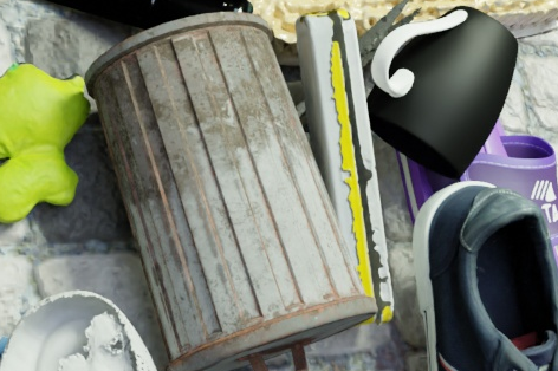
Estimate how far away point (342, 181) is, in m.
0.70
